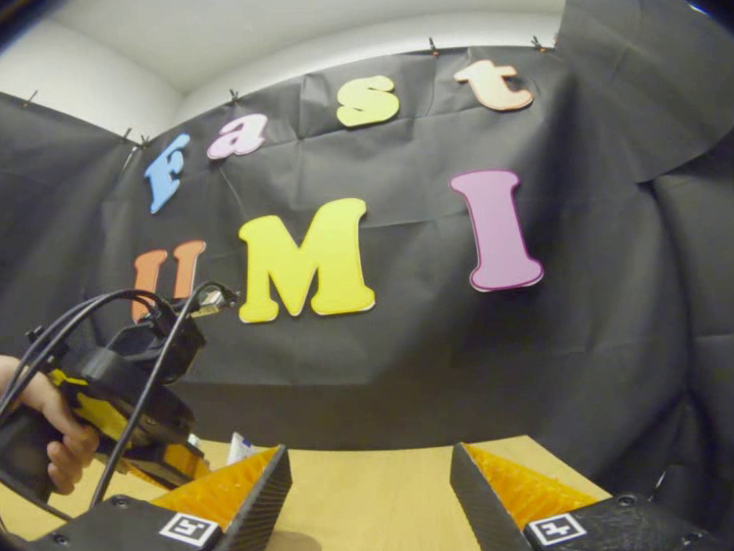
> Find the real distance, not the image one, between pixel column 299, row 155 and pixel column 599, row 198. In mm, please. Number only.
820
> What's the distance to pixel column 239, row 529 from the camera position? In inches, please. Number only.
2.5
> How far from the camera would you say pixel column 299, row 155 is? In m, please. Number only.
0.911
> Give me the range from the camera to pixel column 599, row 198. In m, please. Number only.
0.573
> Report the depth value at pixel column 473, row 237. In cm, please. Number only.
64.5
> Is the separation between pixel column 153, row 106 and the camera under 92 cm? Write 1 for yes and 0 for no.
0
